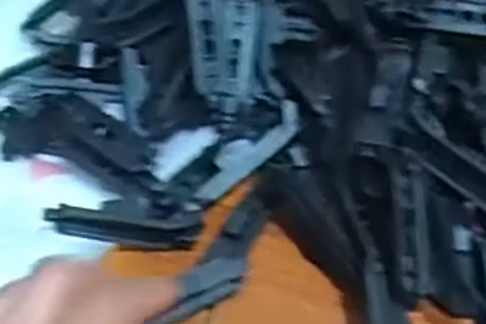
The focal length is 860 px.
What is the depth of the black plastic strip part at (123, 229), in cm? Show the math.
Edge pixels: (44, 215), (199, 234)
Actual size ≈ 7.5 cm
Size in pixels = √((199 - 44)² + (234 - 215)²) = 156 px
Depth = focal length · actual size / size in pixels = 860 · 7.5 / 156 = 41.3 cm
